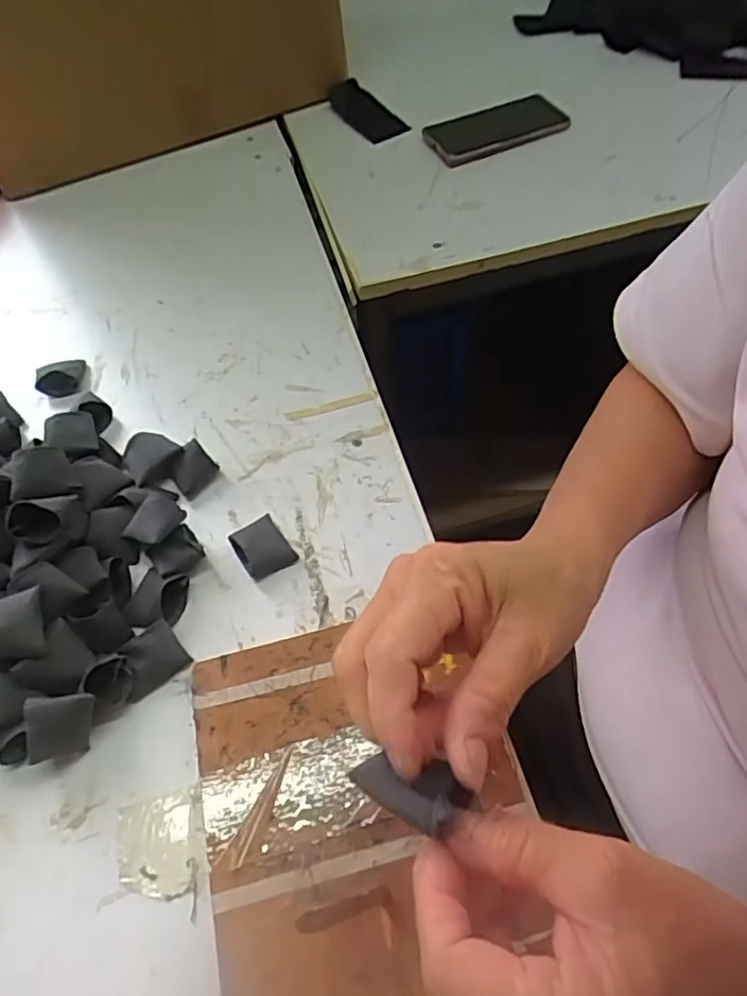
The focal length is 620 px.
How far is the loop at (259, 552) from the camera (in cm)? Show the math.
Edges: (249, 524), (277, 572)
Real span parallel to the image plane ≈ 4.0 cm
Span in pixels = √((277 - 249)² + (572 - 524)²) = 56 px
Depth = focal length × real span / span in pixels = 620 × 4.0 / 56 = 44.3 cm
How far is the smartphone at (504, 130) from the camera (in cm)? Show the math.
Edges: (431, 149), (562, 110)
Real span parallel to the image plane ≈ 15.6 cm
Span in pixels = √((562 - 431)² + (149 - 110)²) = 137 px
Depth = focal length × real span / span in pixels = 620 × 15.6 / 137 = 70.6 cm
